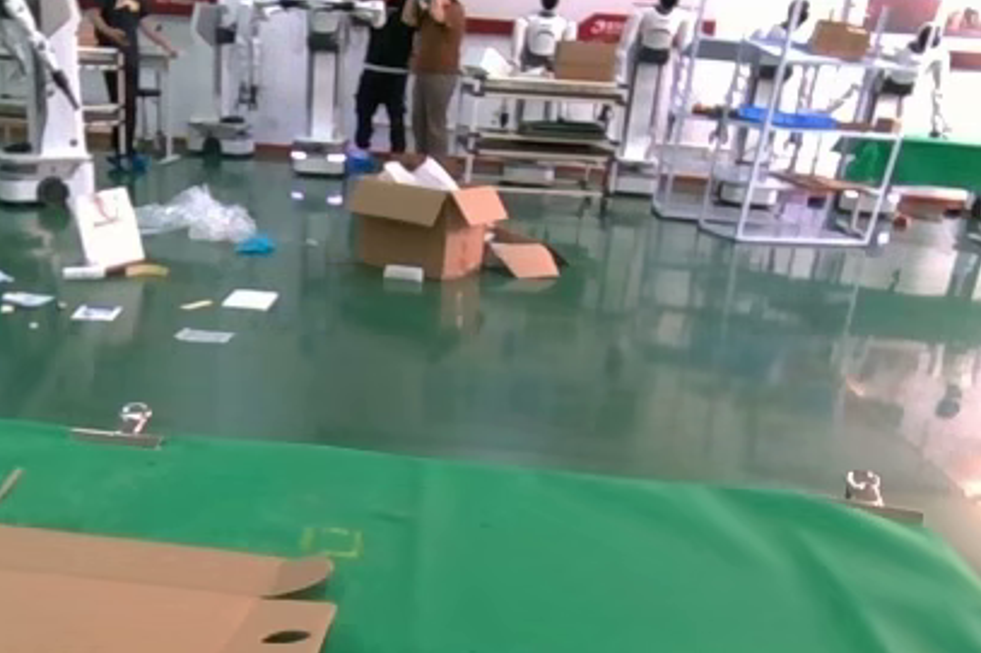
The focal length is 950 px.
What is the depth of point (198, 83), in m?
5.99
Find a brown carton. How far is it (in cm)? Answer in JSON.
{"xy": [420, 227], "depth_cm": 415.4}
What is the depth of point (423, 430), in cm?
278.1
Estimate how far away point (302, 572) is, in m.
0.58
